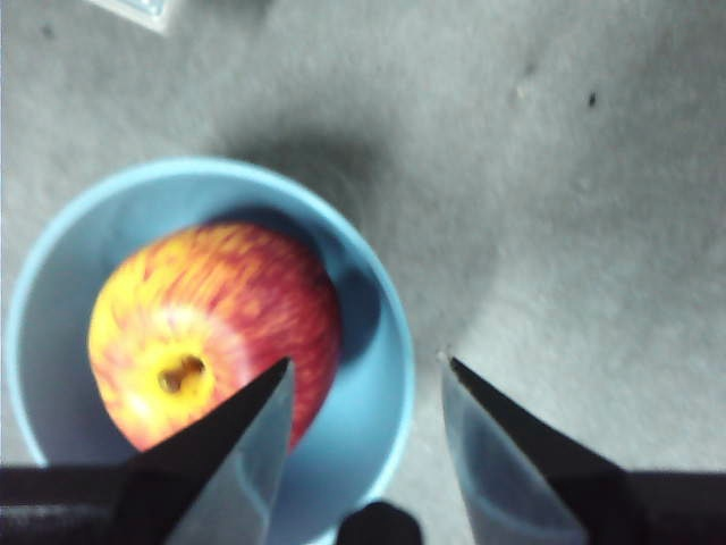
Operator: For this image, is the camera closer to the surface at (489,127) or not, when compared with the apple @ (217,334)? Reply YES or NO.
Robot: NO
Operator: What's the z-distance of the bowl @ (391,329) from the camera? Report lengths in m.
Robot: about 0.16 metres
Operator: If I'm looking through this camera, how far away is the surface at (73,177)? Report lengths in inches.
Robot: about 8 inches
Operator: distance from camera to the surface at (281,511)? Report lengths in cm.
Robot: about 17 centimetres
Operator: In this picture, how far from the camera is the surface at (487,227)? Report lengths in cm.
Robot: about 19 centimetres
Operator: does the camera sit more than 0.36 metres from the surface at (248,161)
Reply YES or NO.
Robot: NO
